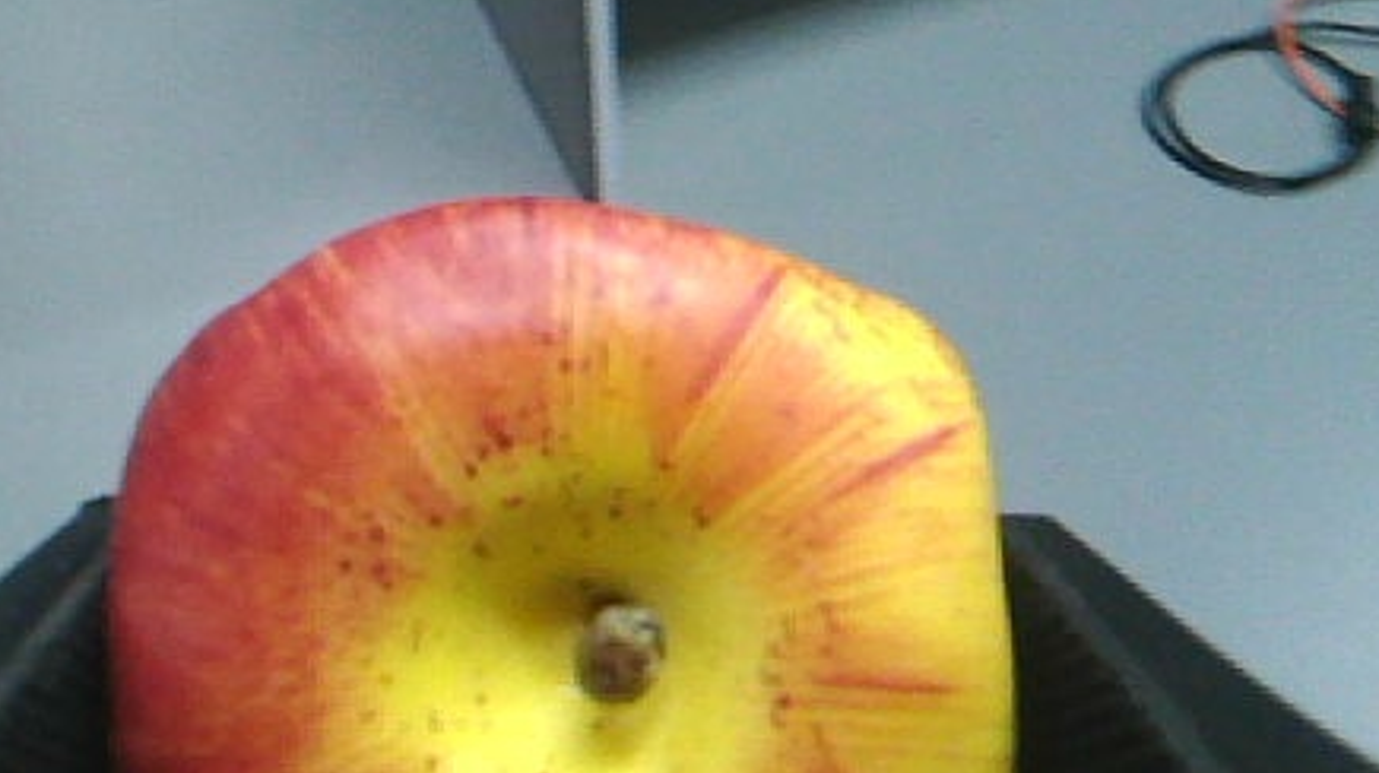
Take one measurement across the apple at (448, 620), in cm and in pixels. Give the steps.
Actual size ≈ 6.3 cm
Endpoints: (115, 620), (1006, 620)
Apparent size = 1006 − 115 = 891 px
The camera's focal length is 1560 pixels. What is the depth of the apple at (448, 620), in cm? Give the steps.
Distance from the camera = focal length × actual size / apparent size = 1560 × 6.3 / 891 = 11.0 cm
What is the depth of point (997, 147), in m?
1.415
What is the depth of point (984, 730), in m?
0.086
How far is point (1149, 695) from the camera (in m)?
0.092
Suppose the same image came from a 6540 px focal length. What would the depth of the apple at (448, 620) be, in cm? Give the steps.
Distance from the camera = focal length × actual size / apparent size = 6540 × 6.3 / 891 = 46.2 cm
